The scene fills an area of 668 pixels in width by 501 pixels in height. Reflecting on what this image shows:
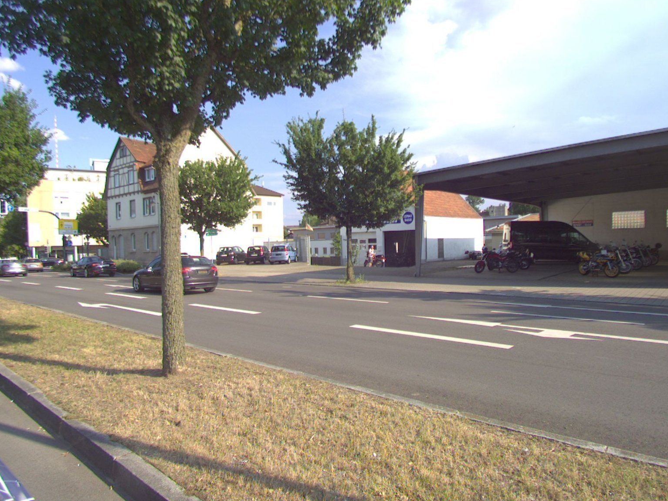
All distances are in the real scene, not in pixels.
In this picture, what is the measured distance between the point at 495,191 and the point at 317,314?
19.5 metres

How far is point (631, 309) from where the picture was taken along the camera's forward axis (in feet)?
33.6

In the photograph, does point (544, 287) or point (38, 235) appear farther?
point (38, 235)

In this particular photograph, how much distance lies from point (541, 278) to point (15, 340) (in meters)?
18.3

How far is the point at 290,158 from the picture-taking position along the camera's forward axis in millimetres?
19425

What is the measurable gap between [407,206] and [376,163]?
2.35m

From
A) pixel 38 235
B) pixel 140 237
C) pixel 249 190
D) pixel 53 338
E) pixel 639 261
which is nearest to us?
pixel 53 338

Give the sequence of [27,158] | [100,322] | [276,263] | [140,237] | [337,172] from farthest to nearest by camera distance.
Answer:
[140,237] → [276,263] → [337,172] → [27,158] → [100,322]

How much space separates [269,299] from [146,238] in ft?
93.9

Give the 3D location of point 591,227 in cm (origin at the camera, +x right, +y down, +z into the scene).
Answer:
(1981, -173, 3335)

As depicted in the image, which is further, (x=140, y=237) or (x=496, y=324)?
(x=140, y=237)

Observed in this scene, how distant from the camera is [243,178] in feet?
84.9

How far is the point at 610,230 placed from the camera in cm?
3242

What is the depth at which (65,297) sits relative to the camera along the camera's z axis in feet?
51.0

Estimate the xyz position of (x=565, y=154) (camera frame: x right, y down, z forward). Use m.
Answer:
(8.82, -3.55, 16.52)

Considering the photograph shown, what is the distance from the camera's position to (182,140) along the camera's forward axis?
14.2ft

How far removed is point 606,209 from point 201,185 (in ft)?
95.4

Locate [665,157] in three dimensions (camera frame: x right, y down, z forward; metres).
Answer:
(13.56, -3.72, 17.74)

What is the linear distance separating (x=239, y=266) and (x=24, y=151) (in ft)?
80.7

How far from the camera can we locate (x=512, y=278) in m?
18.7

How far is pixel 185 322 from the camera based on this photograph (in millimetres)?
9380

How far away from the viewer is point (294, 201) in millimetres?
20654

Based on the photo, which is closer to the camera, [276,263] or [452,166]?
[452,166]
